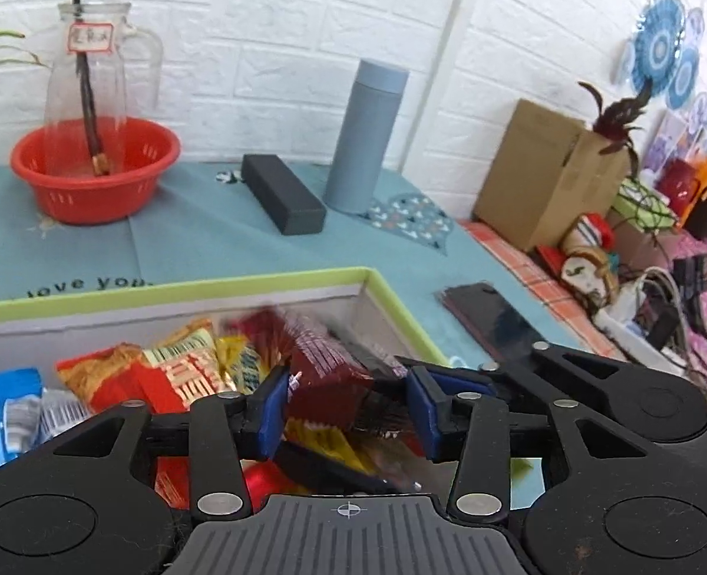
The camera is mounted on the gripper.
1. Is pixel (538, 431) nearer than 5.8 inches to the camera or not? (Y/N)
Y
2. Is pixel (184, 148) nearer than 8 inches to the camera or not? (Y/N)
N
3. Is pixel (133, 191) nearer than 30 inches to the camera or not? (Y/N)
Y
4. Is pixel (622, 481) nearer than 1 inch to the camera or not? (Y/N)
N
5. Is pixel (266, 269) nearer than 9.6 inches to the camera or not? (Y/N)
N
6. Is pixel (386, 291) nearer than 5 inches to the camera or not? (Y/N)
N
